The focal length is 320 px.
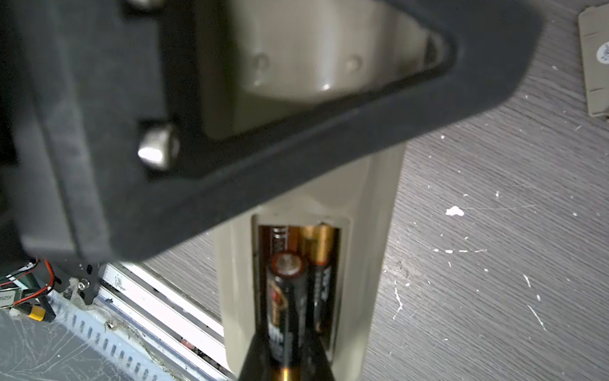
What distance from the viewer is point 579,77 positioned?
18.9 centimetres

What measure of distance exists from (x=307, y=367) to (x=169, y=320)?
0.284 metres

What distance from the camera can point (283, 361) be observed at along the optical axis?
0.298 ft

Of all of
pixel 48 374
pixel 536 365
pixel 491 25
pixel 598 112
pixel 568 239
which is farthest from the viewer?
pixel 48 374

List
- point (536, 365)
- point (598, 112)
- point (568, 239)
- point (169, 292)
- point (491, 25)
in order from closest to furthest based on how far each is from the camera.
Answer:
1. point (491, 25)
2. point (598, 112)
3. point (568, 239)
4. point (536, 365)
5. point (169, 292)

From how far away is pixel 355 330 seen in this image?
0.330ft

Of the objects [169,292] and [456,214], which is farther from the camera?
[169,292]

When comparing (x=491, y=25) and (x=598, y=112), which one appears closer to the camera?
(x=491, y=25)

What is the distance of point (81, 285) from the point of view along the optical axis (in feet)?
1.028

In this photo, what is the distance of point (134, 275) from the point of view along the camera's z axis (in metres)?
0.315

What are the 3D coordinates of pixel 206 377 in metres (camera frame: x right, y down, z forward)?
(-0.099, 0.174, 0.323)

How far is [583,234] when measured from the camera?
0.699 ft

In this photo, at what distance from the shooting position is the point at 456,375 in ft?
0.861

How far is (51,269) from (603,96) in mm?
470

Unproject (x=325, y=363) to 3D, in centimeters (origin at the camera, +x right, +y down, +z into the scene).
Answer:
(0.5, 3.9, 8.0)

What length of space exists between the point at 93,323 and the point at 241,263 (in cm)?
35.4

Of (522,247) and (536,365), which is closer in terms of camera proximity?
(522,247)

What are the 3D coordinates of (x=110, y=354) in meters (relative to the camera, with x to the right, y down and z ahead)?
(-0.215, 0.168, 0.347)

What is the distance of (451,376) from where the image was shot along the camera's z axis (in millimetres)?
264

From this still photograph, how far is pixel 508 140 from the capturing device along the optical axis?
0.676 ft

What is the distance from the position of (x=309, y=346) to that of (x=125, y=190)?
63 millimetres

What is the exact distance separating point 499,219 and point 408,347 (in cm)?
11.8

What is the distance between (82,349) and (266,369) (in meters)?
0.392
